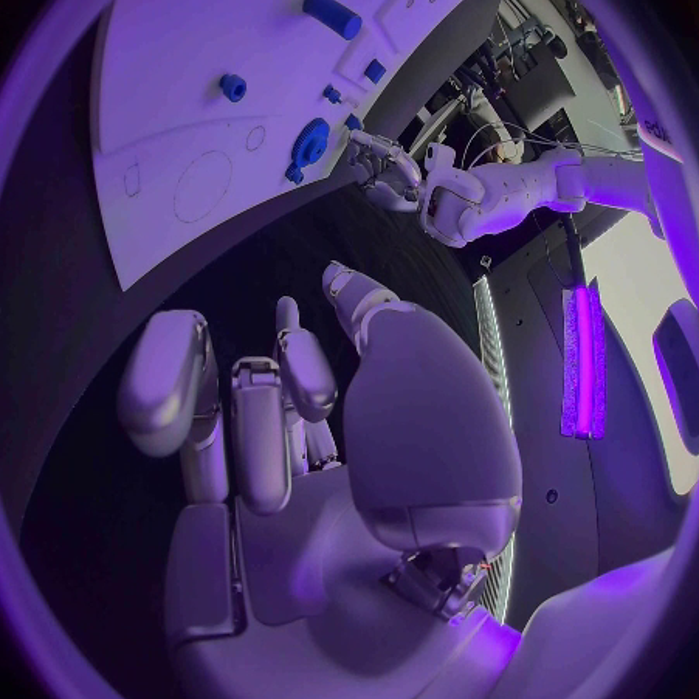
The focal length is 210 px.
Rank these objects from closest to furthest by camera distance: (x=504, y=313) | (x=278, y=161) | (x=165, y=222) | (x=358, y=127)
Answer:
(x=165, y=222) → (x=278, y=161) → (x=358, y=127) → (x=504, y=313)

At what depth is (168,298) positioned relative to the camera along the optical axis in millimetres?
199

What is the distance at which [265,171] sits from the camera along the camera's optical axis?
0.664 ft

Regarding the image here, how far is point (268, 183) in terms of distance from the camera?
0.230 metres

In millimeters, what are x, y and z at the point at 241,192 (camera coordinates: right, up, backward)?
(-123, 144, -193)

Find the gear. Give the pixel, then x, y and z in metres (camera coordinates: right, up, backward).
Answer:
(307,138), at (-0.049, 0.207, -0.202)

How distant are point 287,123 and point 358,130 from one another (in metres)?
0.145

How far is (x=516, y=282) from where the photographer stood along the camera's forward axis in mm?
1867

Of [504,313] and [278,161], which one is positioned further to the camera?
[504,313]

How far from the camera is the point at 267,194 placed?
245 mm

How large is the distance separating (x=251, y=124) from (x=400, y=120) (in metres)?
0.538

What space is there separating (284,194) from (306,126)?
0.126 meters

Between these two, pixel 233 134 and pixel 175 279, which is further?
pixel 175 279

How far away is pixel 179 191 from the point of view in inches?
4.51

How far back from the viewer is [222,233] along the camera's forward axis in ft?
0.759

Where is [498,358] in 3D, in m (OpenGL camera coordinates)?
(1.362, -0.070, -1.633)

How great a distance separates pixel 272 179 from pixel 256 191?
0.086ft

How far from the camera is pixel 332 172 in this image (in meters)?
0.402
